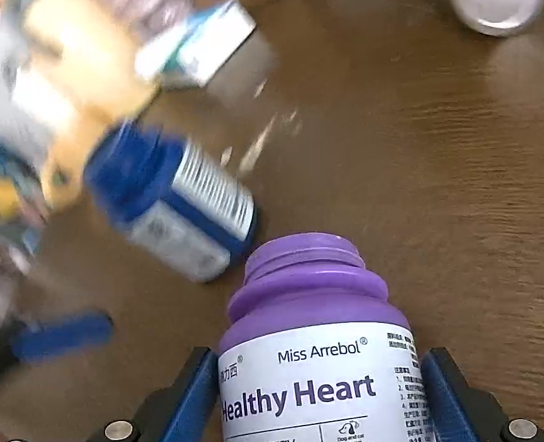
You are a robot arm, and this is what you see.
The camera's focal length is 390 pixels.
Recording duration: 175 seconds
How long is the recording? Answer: 175 seconds
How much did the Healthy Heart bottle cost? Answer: The photo doesn't show its price, so I can't tell.
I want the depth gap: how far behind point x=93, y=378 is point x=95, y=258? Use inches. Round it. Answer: 4
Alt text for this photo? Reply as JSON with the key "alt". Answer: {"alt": "A purple bottle with a white label between gripper fingers, above a brown surface with other items"}
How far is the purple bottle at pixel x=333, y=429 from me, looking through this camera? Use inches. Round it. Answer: 3
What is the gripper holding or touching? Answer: A purple bottle with a white label
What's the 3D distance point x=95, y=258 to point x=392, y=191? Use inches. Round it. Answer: 12
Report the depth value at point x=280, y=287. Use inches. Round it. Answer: 4
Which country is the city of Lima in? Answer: Peru
